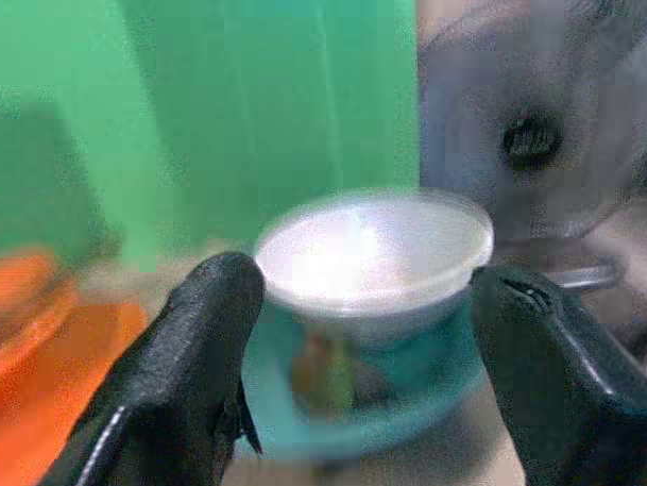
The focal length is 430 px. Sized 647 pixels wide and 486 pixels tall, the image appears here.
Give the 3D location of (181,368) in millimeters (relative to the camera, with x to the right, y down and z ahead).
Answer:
(-20, 18, 61)

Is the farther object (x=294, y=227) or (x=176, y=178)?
(x=176, y=178)

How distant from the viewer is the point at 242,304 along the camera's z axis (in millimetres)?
90

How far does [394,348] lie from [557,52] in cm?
59.7

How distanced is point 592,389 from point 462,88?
675mm

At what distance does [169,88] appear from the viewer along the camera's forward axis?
1.246ft

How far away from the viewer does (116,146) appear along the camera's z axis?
1.305ft

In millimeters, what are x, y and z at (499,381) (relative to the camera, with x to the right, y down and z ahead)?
(35, 27, 86)

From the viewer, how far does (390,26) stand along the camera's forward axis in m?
0.368

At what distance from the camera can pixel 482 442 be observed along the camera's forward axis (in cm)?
22.3

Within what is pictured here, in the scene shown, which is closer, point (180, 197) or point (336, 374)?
point (336, 374)

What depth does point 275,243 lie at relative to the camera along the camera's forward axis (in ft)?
1.018

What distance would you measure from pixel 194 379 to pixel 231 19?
36.4 centimetres

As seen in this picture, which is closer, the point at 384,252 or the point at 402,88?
the point at 384,252

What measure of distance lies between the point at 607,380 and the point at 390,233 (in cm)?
26.5

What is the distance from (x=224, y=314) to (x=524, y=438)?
0.057 metres

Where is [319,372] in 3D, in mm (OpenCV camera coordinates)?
(-3, 74, 251)

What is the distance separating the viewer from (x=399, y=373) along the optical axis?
25.7cm

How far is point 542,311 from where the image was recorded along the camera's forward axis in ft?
0.246

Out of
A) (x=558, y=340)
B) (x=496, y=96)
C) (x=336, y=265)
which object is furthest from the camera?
(x=496, y=96)

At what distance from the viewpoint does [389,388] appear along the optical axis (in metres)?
0.249

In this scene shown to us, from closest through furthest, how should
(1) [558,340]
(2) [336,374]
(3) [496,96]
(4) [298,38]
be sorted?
(1) [558,340] < (2) [336,374] < (4) [298,38] < (3) [496,96]

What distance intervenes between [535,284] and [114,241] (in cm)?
43.2
